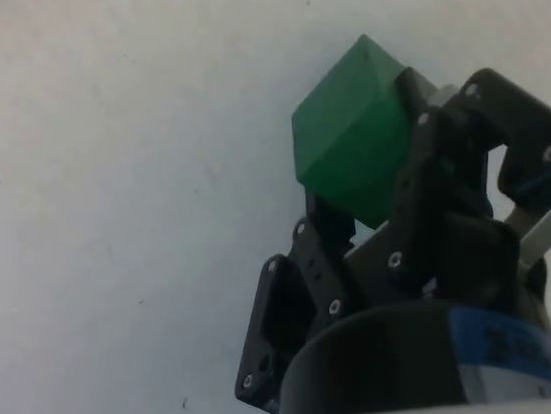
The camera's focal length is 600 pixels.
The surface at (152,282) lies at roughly forty-four centimetres from the camera.
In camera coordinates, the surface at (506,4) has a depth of thirty-one centimetres.
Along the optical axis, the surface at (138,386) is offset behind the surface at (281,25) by nineteen centimetres.
